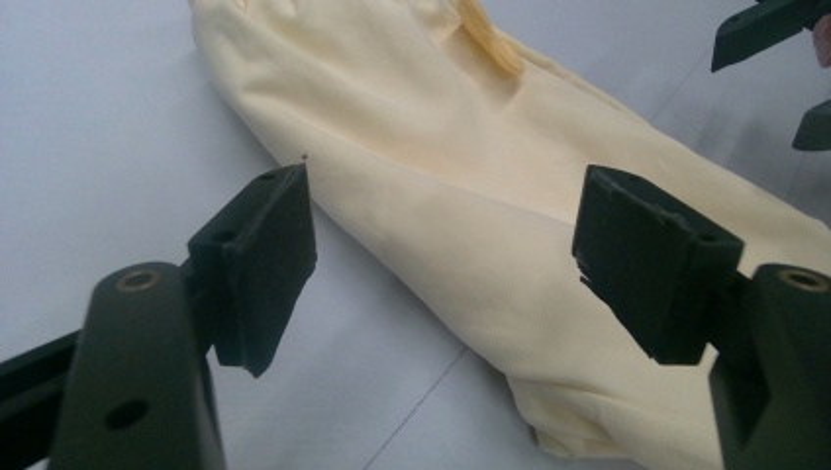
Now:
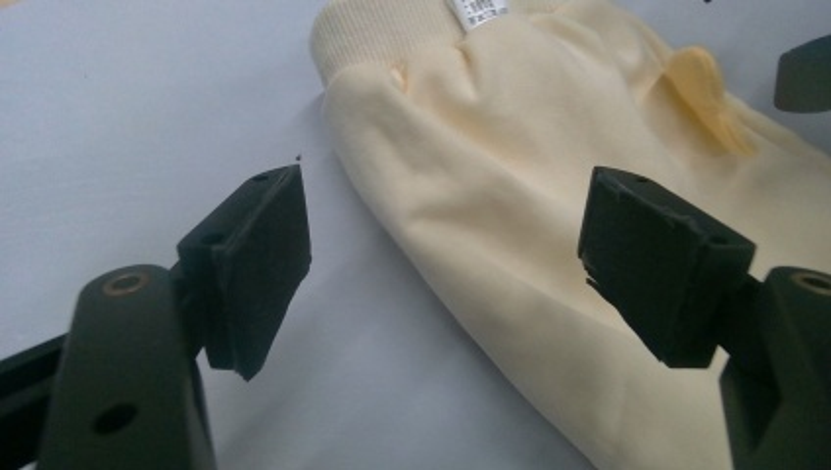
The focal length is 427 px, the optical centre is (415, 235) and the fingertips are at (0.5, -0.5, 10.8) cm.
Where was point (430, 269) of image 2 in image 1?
[270, 138]
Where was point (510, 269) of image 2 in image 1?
[339, 136]
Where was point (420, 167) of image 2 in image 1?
[251, 58]
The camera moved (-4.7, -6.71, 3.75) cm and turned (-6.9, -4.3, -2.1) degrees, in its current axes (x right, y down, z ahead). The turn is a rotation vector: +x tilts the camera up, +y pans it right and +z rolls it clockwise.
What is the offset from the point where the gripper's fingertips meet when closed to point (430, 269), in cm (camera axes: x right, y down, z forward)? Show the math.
Same point in image 1: (270, 138)
Lens distortion: small
With the camera's turn undone = (270, 138) rotated by (6.9, 4.3, 2.1) degrees = (305, 80)
Disparity in y = 80 − 269 = -189 px
Pixels from centre = 80 − 235 = -155 px
Depth = (focal length × move down − pixels from centre × move ahead) ÷ disparity = (427 × (-6.71) − (-155) × 3.75) ÷ (-189) = (-2865.17 − (-581.25)) ÷ (-189) = -2283.92 ÷ (-189) = 12.1 cm
Right of the camera = (x − centre x) × depth ÷ focal length = (430 − 415) × 12.1 ÷ 427 = 0.4 cm
Down from the camera = (y − centre y) × depth ÷ focal length = (269 − 235) × 12.1 ÷ 427 = 1.0 cm
Offset = (right, down, depth) − fingertips = (0.4, 1.0, 12.1) − (0.5, -0.5, 10.8) = (-0.1, 1.5, 1.3) cm
Between the fingers? maybe
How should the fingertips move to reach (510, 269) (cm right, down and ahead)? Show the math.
Same point in image 1: (339, 136)
Lens distortion: small
With the camera's turn undone = (339, 136) rotated by (6.9, 4.3, 2.1) degrees = (374, 79)
Disparity in y = 79 − 269 = -190 px
Pixels from centre = 79 − 235 = -156 px
Depth = (focal length × move down − pixels from centre × move ahead) ÷ disparity = (427 × (-6.71) − (-156) × 3.75) ÷ (-190) = (-2865.17 − (-585)) ÷ (-190) = -2280.17 ÷ (-190) = 12.0 cm
Right of the camera = (x − centre x) × depth ÷ focal length = (510 − 415) × 12.0 ÷ 427 = 2.7 cm
Down from the camera = (y − centre y) × depth ÷ focal length = (269 − 235) × 12.0 ÷ 427 = 1.0 cm
Offset = (right, down, depth) − fingertips = (2.7, 1.0, 12.0) − (0.5, -0.5, 10.8) = (2.2, 1.5, 1.2) cm
Between the fingers? maybe
